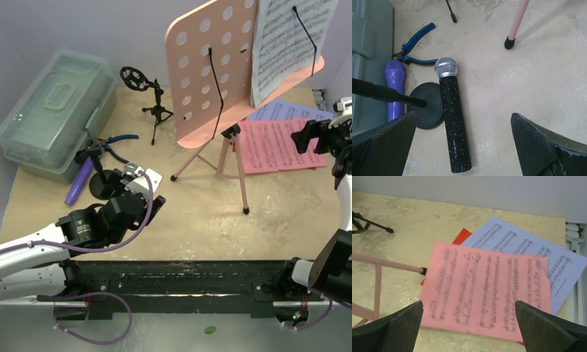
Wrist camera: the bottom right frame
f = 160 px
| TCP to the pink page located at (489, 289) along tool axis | 16.3 cm |
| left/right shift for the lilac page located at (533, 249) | Right by 17.5 cm |
